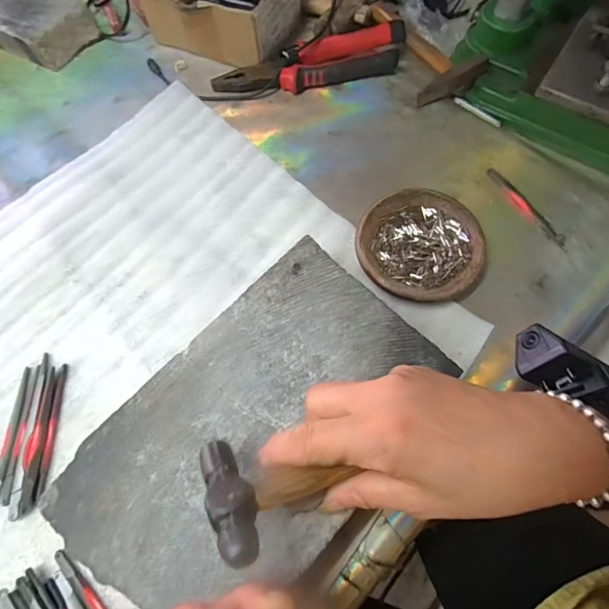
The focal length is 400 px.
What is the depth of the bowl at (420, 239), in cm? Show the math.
Opposite edges: (354, 245), (487, 245)
Real size parallel to the image plane ≈ 12.0 cm
Size in the image = 487 - 354 = 133 px
Depth = focal length · real size / size in the image = 400 · 12.0 / 133 = 36.1 cm
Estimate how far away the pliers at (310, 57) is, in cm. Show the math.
Opposite edges: (211, 85), (405, 40)
Real size parallel to the image plane ≈ 22.8 cm
Size in the image = √((405 - 211)² + (85 - 40)²) = 199 px
Depth = focal length · real size / size in the image = 400 · 22.8 / 199 = 45.8 cm
